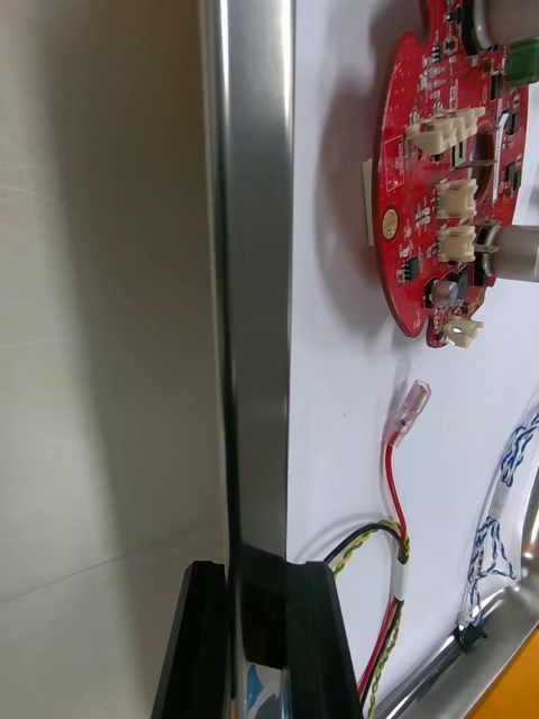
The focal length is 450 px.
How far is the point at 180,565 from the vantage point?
0.146 meters

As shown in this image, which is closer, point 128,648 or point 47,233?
point 47,233

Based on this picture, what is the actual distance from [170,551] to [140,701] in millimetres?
66

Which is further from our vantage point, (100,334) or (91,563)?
(91,563)

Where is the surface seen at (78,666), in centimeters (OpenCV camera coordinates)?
(-5.7, 9.7, 13.8)

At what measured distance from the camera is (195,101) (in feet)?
0.327

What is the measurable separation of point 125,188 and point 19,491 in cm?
7.8

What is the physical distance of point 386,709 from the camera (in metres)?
0.303

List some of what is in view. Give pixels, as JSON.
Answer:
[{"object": "board", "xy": [450, 169]}]

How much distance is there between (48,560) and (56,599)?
0.58 inches

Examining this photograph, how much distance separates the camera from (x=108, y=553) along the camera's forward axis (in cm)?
12.9

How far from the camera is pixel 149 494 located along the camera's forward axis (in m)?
0.130

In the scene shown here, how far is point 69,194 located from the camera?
93mm

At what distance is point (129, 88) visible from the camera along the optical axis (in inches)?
3.63

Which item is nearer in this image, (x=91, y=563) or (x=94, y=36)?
(x=94, y=36)

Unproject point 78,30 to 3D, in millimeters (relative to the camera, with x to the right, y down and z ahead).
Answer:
(-35, -64, 85)

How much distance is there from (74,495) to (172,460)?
28 millimetres

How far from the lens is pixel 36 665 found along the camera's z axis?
129 millimetres
